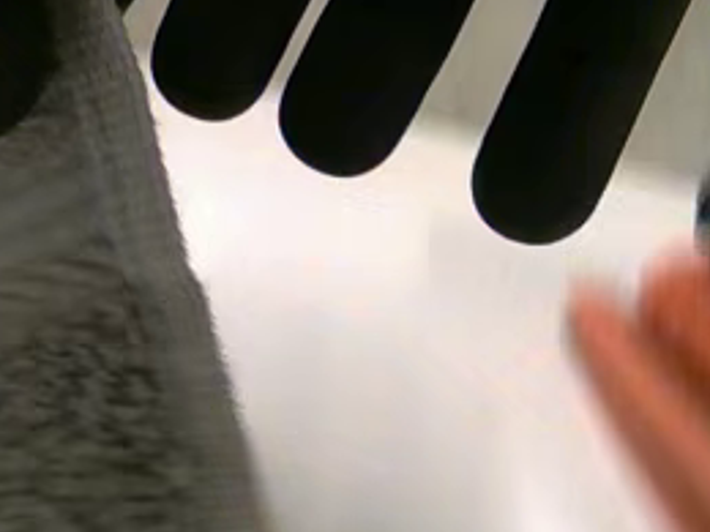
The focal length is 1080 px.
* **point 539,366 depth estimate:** 32.4 centimeters.
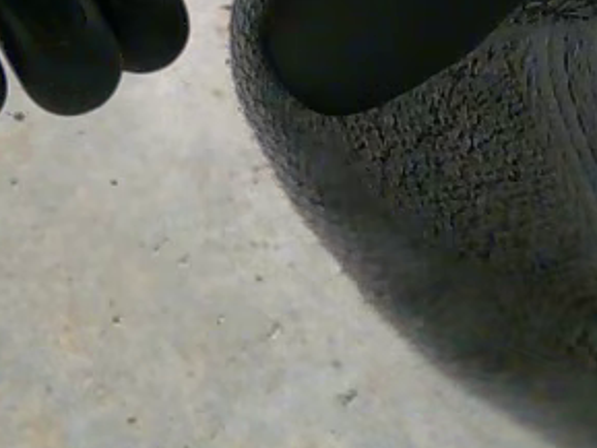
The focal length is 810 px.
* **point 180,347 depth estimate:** 51.7 centimeters.
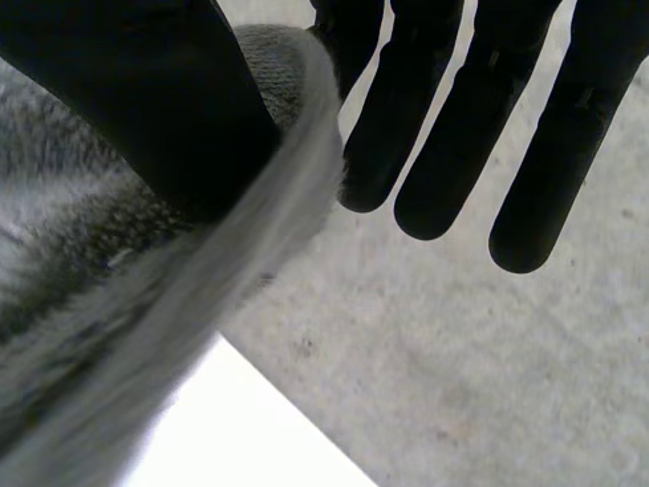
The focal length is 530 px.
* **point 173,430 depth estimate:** 51.2 centimeters.
